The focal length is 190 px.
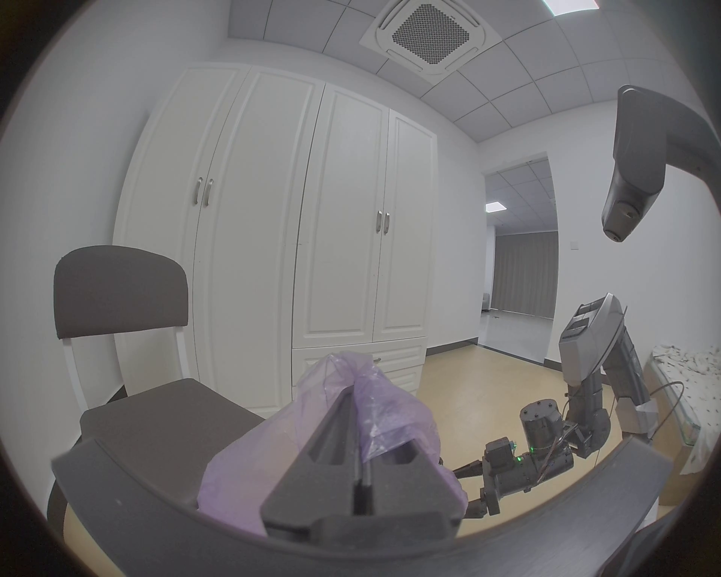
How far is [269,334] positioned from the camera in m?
0.743

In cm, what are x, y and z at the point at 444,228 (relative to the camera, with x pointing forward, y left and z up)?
(190.1, -88.9, 64.6)

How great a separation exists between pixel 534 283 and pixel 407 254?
6164mm

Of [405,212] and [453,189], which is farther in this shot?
[453,189]

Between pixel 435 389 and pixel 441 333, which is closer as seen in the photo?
pixel 435 389

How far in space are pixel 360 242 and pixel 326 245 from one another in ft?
0.547

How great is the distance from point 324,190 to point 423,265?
0.665 meters

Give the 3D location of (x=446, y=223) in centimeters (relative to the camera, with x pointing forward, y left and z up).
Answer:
(191.4, -92.1, 70.3)

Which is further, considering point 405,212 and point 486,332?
point 486,332

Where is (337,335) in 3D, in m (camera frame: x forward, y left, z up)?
(0.882, 0.104, -0.211)

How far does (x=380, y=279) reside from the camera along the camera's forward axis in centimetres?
96.3

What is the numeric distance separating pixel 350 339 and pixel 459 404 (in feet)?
2.944

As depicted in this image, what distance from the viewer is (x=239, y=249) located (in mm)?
664

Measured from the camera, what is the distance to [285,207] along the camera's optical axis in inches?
28.59

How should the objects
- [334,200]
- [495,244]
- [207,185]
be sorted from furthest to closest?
[495,244] > [334,200] > [207,185]

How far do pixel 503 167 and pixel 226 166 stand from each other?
303.1 centimetres

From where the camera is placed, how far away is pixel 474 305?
229.2 cm

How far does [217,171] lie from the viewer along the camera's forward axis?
0.581 metres

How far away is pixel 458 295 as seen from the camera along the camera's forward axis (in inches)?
82.95

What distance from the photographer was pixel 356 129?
0.819 meters

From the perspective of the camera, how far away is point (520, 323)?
3.810m

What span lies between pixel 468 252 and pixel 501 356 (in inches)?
51.87

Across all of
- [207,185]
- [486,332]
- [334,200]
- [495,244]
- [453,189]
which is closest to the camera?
[207,185]
